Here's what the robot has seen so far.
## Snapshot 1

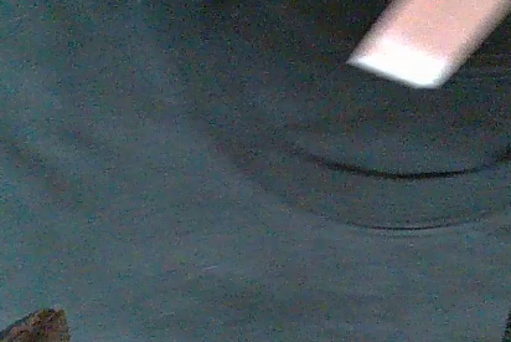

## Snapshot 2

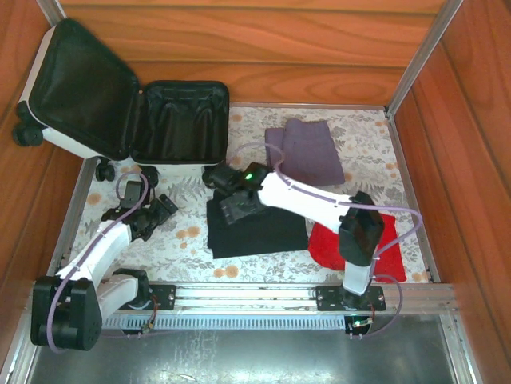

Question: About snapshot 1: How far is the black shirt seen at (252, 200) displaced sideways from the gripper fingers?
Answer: Left: 1.4 centimeters

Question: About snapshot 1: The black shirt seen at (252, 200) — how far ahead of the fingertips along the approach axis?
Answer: 10.8 centimeters

